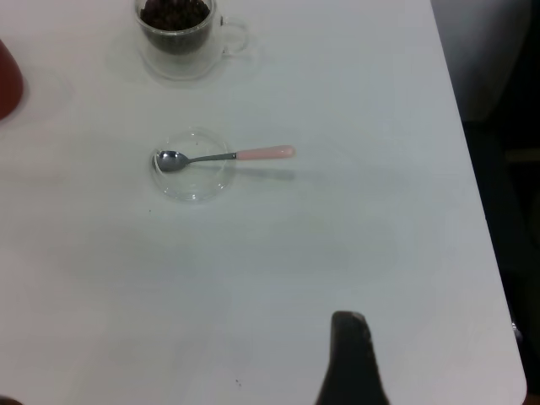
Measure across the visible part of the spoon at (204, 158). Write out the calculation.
Physical size: about 14.3 cm
Opposite edges: (154, 161), (293, 155)
Size in the image = sqrt((293 - 154)^2 + (161 - 155)^2) = 139 px
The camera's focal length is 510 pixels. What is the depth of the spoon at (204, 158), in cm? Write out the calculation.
Depth = focal length * physical size / size in the image = 510 * 14.3 / 139 = 52.5 cm
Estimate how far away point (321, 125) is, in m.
0.563
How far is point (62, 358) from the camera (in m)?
0.436
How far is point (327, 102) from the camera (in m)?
0.578
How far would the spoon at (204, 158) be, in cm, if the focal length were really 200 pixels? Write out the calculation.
Depth = focal length * physical size / size in the image = 200 * 14.3 / 139 = 20.6 cm
